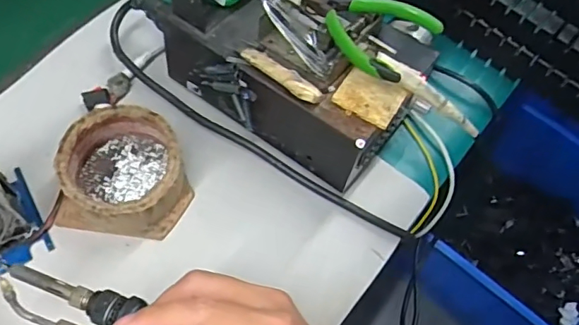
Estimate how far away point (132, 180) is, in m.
0.344
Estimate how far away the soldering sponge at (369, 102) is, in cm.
34.1
